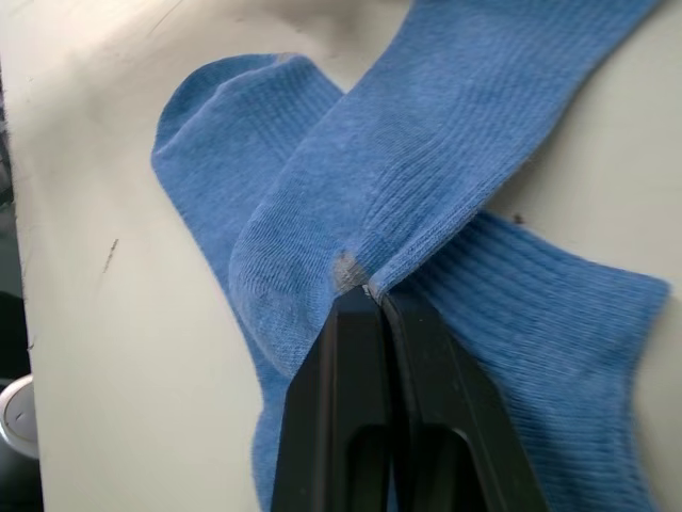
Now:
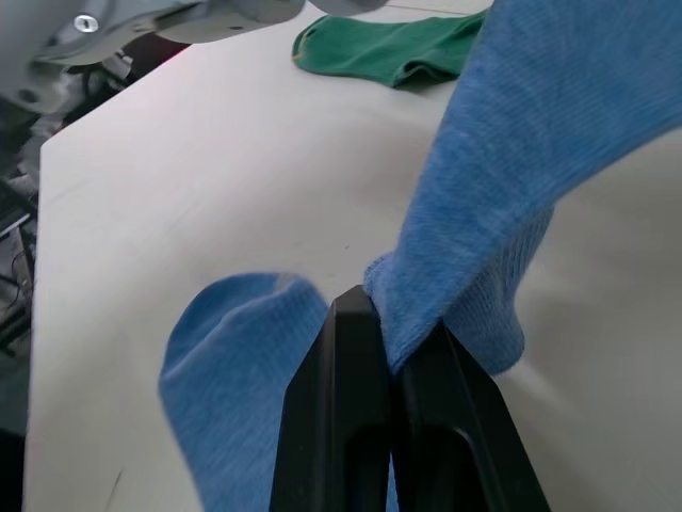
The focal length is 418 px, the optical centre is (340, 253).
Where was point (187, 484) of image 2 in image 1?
[186, 242]
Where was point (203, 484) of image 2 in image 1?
[203, 237]
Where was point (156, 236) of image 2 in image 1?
[137, 38]
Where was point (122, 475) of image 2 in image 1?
[119, 243]
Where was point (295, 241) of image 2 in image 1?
[296, 27]
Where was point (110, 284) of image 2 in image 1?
[89, 86]
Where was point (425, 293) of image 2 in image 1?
moved
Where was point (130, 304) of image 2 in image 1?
[114, 102]
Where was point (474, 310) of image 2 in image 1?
on the gripper
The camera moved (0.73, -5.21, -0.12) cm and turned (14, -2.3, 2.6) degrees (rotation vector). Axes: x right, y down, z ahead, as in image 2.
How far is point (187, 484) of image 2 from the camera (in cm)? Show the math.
Same point in image 1: (186, 242)
Lens distortion: small
With the camera's turn undone = (186, 242) rotated by (-14, 2.3, -2.6) degrees = (203, 352)
Parallax in y = 352 − 484 = -132 px
Pixels from centre = 352 − 253 = 99 px
Depth = (focal length × move down − pixels from centre × move ahead) ÷ parallax = (418 × (-5.21) − 99 × (-0.12)) ÷ (-132) = (-2177.78 − (-11.88)) ÷ (-132) = -2165.9 ÷ (-132) = 16.4 cm
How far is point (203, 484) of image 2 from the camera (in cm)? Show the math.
Same point in image 1: (203, 237)
Lens distortion: small
With the camera's turn undone = (203, 237) rotated by (-14, 2.3, -2.6) degrees = (220, 346)
Parallax in y = 346 − 484 = -138 px
Pixels from centre = 346 − 253 = 93 px
Depth = (focal length × move down − pixels from centre × move ahead) ÷ parallax = (418 × (-5.21) − 93 × (-0.12)) ÷ (-138) = (-2177.78 − (-11.16)) ÷ (-138) = -2166.62 ÷ (-138) = 15.7 cm
